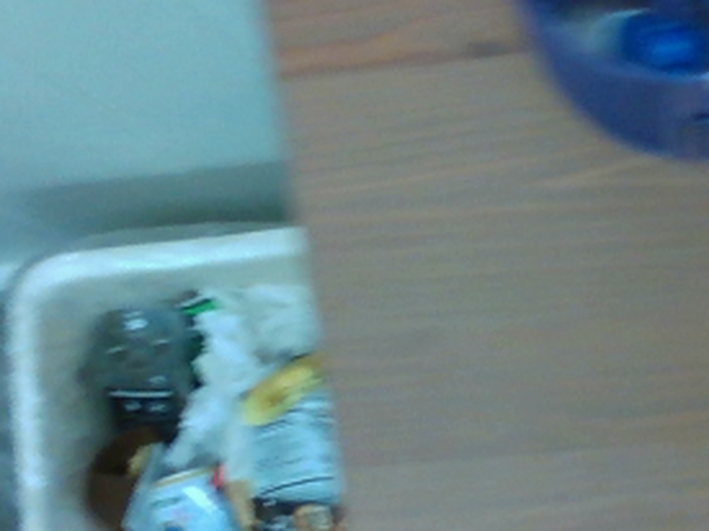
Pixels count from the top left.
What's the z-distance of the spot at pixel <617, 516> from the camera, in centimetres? 51.7
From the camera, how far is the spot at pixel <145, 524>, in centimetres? 108.6
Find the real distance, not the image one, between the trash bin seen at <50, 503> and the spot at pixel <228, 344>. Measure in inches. 6.4
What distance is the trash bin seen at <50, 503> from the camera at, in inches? 41.5
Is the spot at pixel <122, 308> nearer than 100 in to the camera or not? yes
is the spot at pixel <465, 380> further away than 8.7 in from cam yes
